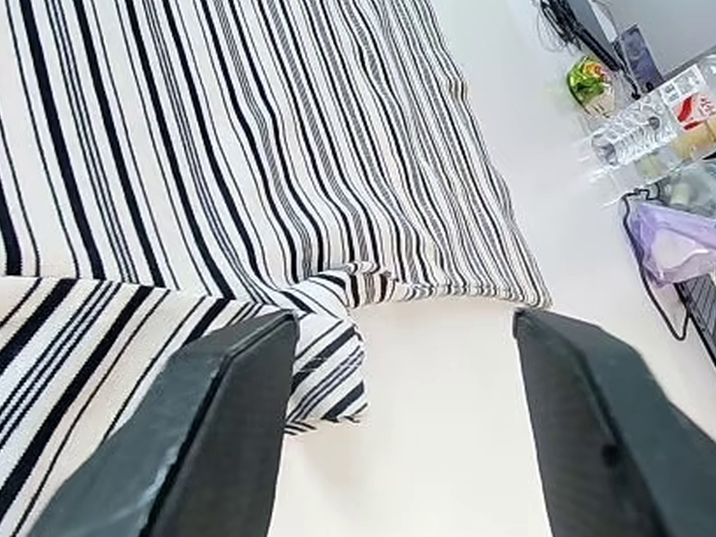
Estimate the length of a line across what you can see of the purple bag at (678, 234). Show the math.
Actual span ≈ 9.5 cm
Edge pixels: (670, 208), (693, 278)
Span in the image = √((693 − 670)² + (278 − 208)²) = 74 px
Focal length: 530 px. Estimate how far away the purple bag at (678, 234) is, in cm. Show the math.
Depth = focal length × actual span / span in the image = 530 × 9.5 / 74 = 68.0 cm
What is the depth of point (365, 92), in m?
0.31
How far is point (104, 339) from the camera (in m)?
0.14
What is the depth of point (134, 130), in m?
0.18
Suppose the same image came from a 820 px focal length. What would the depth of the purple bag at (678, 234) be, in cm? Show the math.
Depth = focal length × actual span / span in the image = 820 × 9.5 / 74 = 105.3 cm
